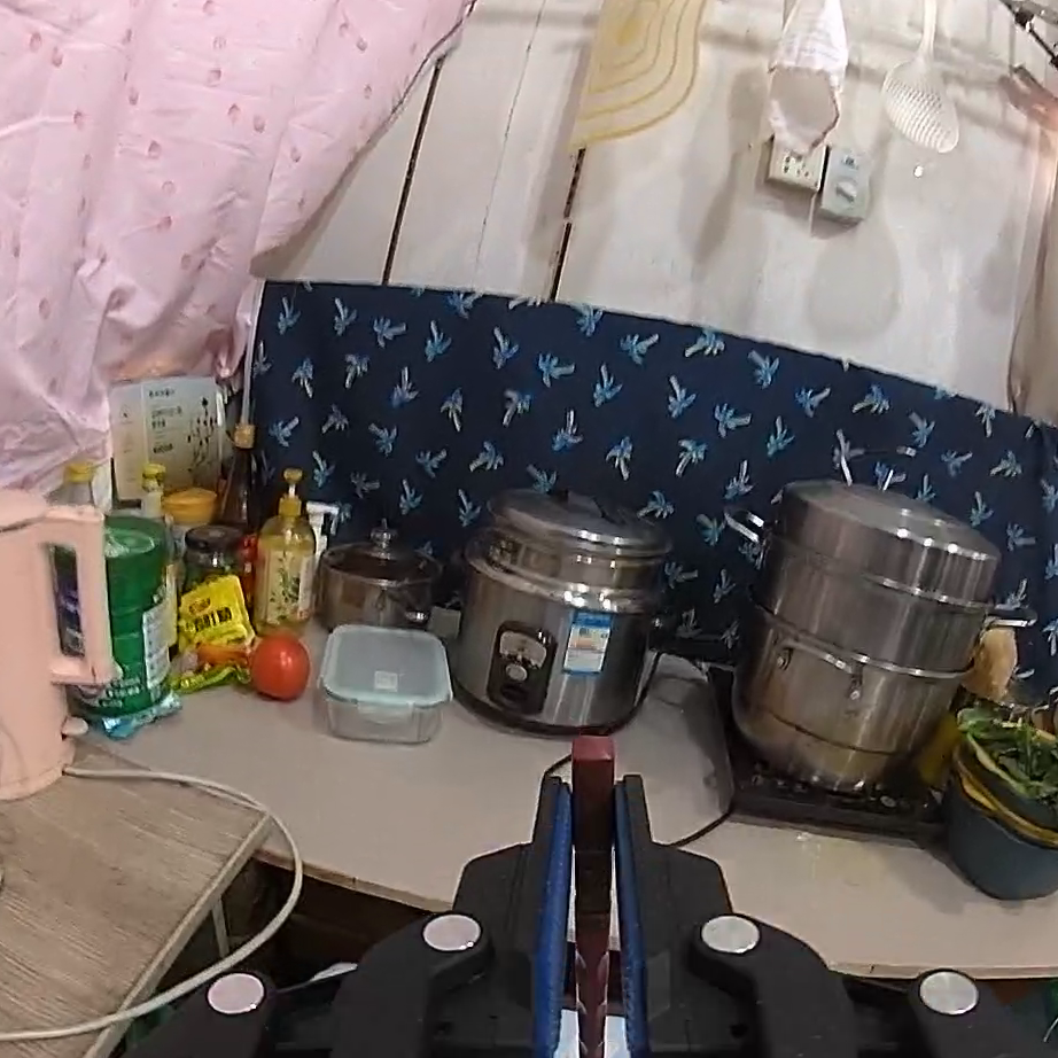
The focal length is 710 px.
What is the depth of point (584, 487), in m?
1.052
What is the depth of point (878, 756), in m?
0.752
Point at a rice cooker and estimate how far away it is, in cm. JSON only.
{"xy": [561, 594], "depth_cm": 79.4}
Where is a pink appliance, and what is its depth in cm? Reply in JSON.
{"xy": [31, 745], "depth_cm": 46.2}
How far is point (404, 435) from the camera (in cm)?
105.9
